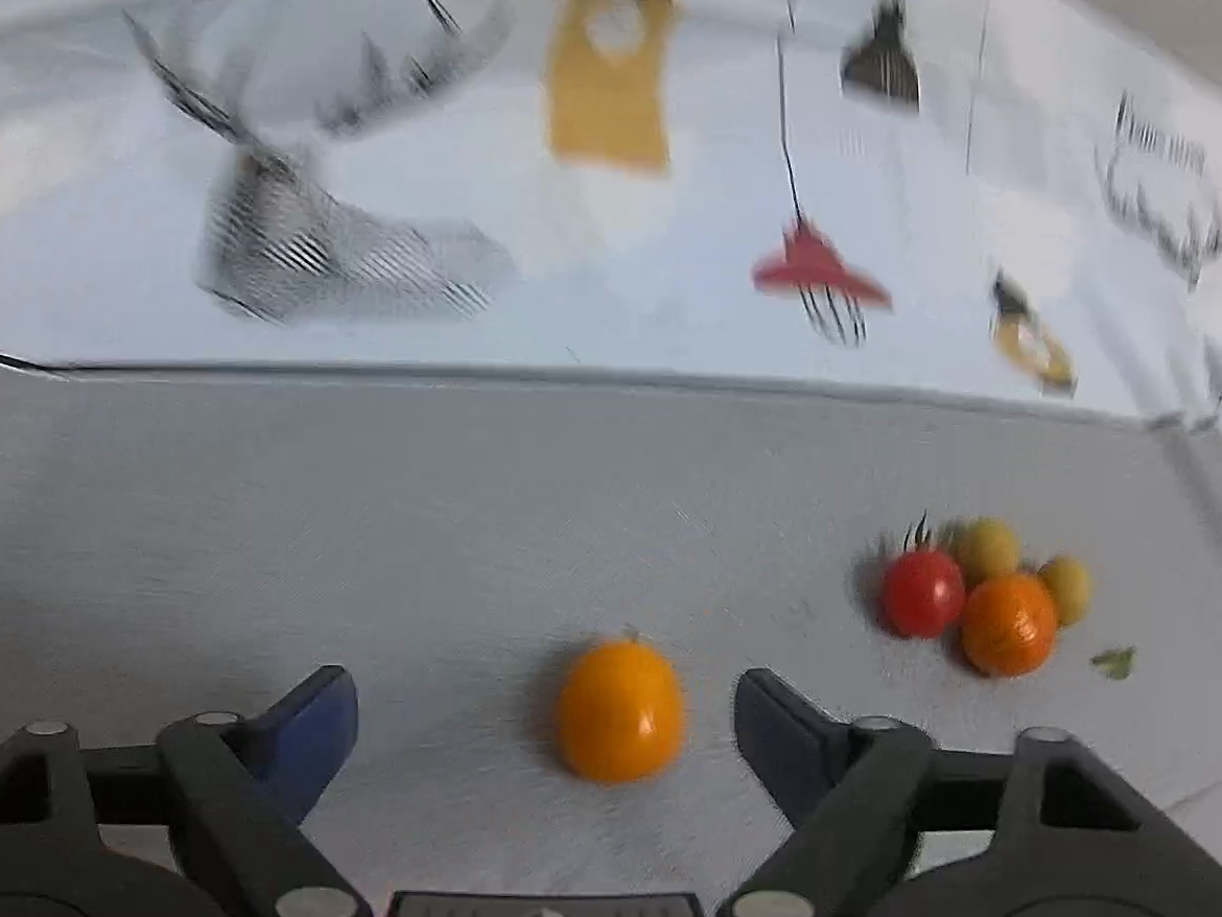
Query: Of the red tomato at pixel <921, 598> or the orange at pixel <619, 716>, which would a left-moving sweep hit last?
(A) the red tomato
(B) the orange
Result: (B)
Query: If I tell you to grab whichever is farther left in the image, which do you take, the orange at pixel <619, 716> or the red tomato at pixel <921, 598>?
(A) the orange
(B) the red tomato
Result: (A)
